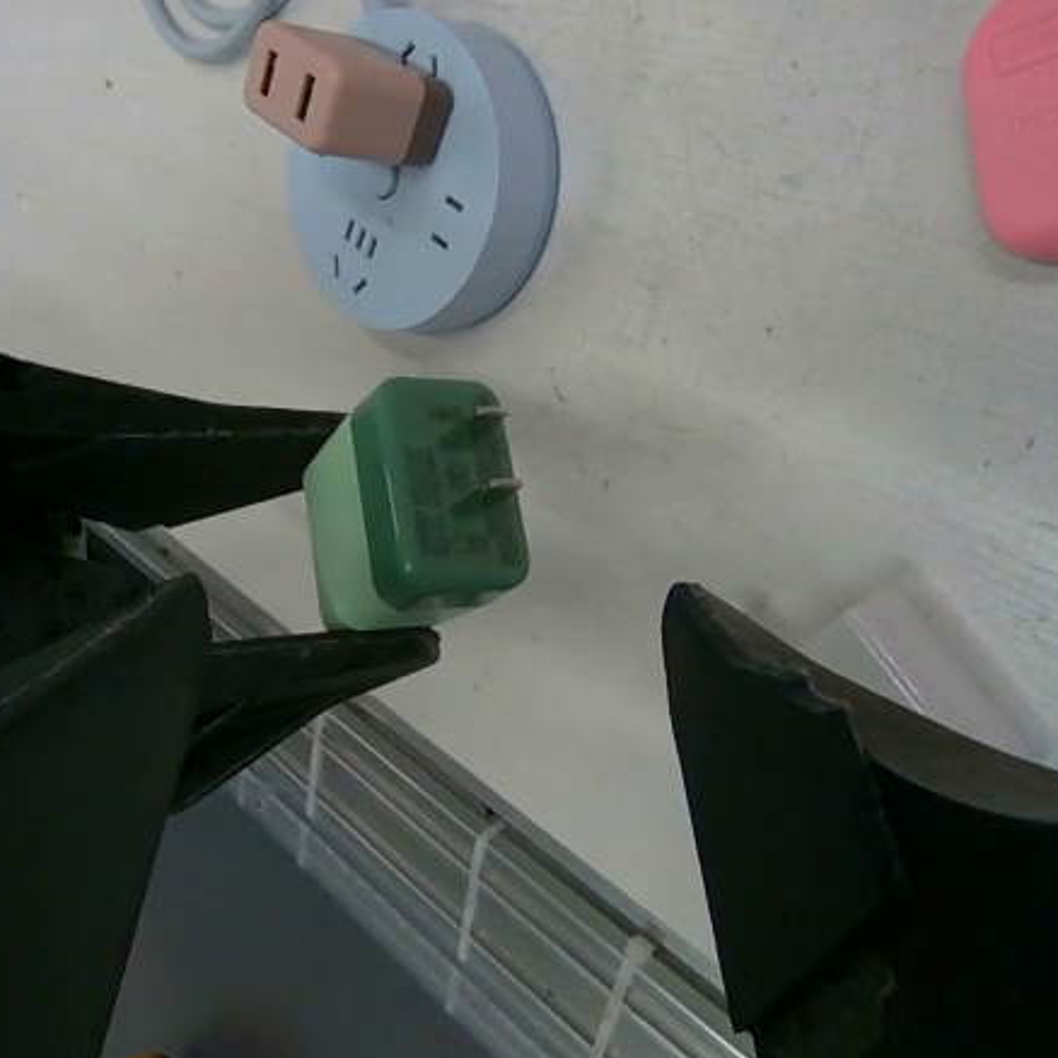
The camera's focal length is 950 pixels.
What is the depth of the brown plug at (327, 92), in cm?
27.1
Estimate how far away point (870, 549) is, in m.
0.25
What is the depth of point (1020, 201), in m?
0.20
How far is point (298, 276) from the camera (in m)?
0.39
